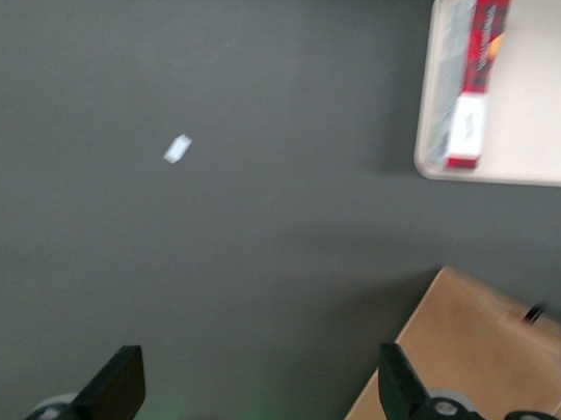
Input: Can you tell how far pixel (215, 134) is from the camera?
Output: 24 inches
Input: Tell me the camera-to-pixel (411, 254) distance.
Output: 25 inches
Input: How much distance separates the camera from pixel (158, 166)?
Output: 24 inches
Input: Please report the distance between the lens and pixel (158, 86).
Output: 23 inches
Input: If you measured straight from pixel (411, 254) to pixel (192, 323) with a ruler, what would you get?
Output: 15 inches
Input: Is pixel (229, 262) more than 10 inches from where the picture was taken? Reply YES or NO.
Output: YES
